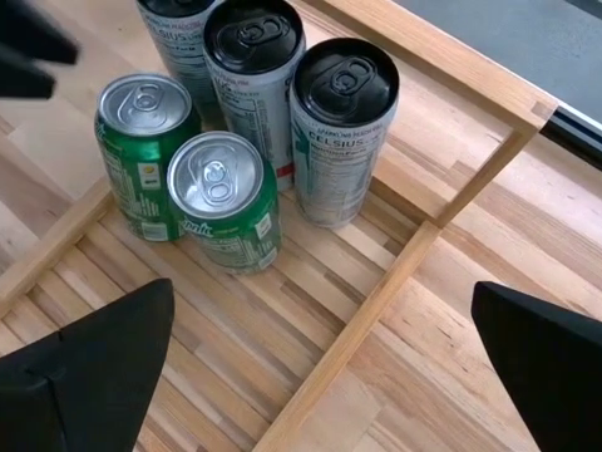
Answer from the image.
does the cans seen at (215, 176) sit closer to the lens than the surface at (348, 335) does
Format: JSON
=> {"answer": true}
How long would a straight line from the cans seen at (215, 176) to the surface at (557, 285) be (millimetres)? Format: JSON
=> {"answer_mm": 286}
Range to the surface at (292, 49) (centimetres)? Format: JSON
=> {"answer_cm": 21}
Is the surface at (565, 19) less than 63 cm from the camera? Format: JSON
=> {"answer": false}
